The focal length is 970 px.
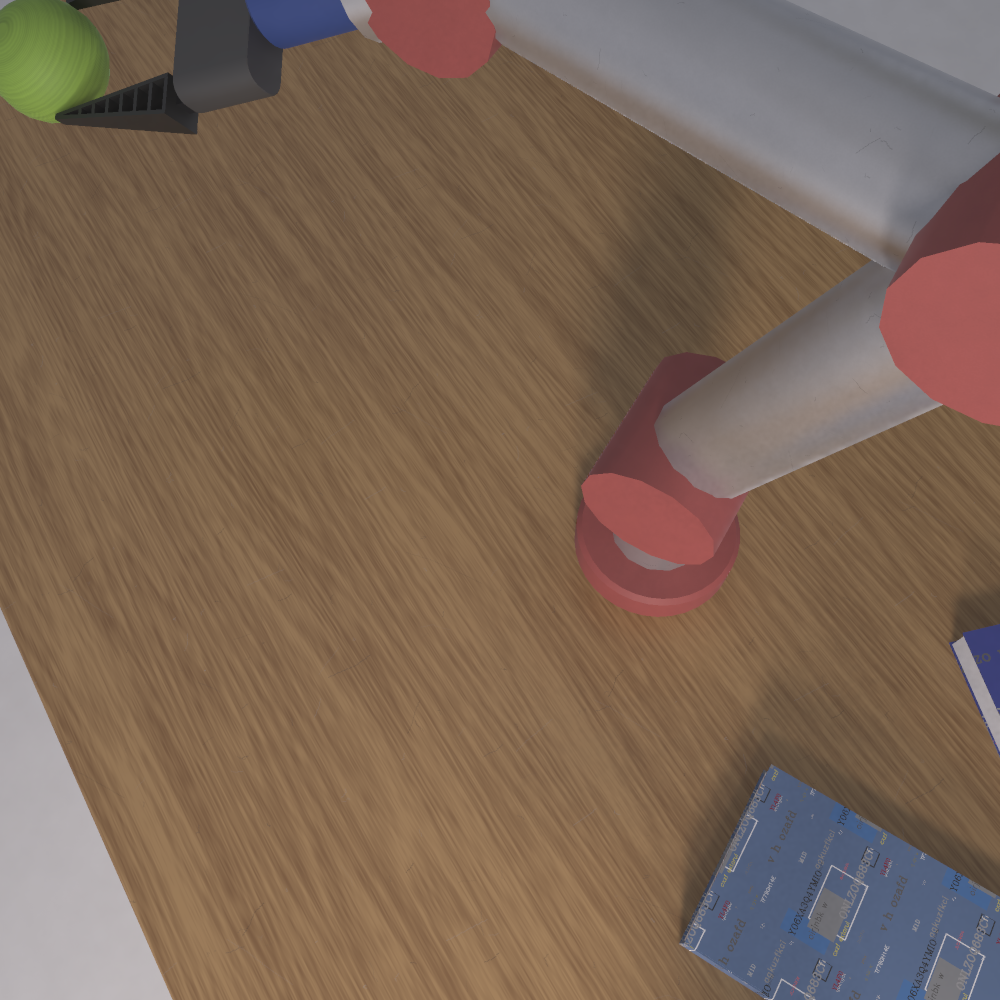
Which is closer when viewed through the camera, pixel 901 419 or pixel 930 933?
pixel 901 419

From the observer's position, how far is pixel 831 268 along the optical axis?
36.19 inches

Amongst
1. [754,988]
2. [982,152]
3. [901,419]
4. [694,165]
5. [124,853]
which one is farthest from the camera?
[694,165]

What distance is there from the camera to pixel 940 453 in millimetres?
835

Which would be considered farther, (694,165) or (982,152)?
(694,165)

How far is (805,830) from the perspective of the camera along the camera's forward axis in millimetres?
682

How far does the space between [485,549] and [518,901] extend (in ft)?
0.881

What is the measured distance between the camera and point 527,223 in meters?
0.945

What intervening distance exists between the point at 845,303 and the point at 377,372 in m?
0.504

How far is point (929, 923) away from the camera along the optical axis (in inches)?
25.82

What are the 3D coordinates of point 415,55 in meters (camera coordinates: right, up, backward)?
(-0.049, 0.257, -0.565)

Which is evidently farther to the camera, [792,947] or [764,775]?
[764,775]

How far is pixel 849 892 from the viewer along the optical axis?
26.16 inches

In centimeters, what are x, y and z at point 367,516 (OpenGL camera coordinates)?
(-11.1, -1.4, -81.3)

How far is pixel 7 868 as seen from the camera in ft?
4.519

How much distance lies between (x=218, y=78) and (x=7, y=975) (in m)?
1.257

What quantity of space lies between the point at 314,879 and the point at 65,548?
34.0cm

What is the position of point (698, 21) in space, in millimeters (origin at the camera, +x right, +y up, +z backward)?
(87, 211, -430)

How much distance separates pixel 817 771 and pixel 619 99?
0.500 m

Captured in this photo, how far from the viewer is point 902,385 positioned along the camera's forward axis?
0.435 m

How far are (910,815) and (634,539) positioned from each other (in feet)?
0.945

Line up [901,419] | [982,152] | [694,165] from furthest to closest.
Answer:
1. [694,165]
2. [901,419]
3. [982,152]

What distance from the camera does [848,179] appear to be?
39.5cm
